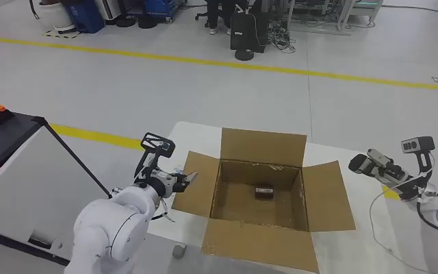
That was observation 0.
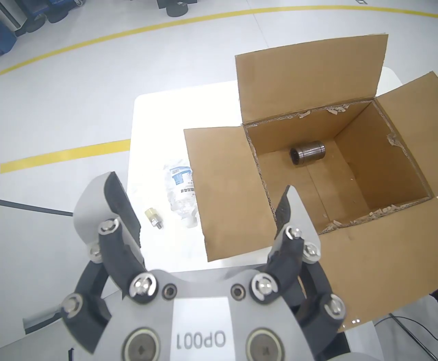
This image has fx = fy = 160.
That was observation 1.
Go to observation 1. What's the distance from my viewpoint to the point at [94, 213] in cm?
Approx. 8.7 cm.
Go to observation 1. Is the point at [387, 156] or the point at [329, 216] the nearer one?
The point at [387, 156].
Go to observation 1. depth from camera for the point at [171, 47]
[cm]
Approx. 160.7 cm.
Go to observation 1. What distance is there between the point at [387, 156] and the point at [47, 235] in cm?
Approx. 97.8 cm.
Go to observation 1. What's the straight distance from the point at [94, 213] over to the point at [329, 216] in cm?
Approx. 49.3 cm.
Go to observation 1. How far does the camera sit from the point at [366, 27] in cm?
Approx. 155.8 cm.
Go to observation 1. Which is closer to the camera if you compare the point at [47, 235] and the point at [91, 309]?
The point at [91, 309].
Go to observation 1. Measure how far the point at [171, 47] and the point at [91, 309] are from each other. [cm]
Approx. 209.8 cm.
